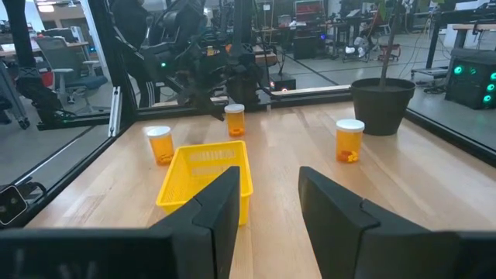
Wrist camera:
- Suppose a half-photo thumbnail must exclude the white cap at (349, 125). Which half, right or left, should it show?
- left
- If the gripper visits the white cap at (349, 125) and then comes home, is the homeward part of the trip rightward as seen from the wrist camera?
- no
